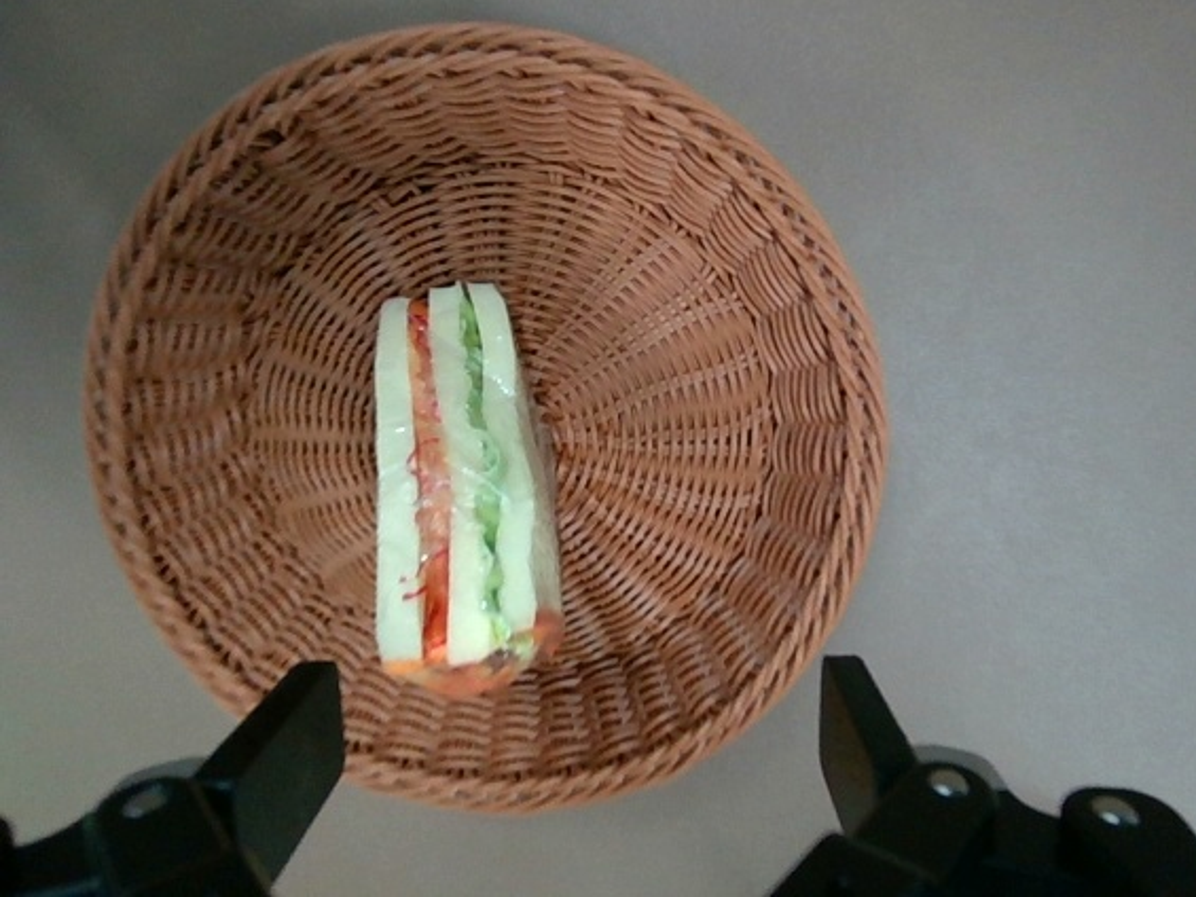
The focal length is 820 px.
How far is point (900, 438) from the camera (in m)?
0.34
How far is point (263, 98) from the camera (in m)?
0.27
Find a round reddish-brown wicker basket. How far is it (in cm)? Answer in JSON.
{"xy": [703, 362], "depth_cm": 32.9}
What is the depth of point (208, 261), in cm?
30.2
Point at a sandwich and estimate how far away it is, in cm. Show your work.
Pixel: (468, 559)
Edge pixels: (377, 490), (549, 490)
Span in the image = 549 − 377 = 172 px
Real span ≈ 5.3 cm
Depth = focal length × real span / span in the image = 820 × 5.3 / 172 = 25.3 cm
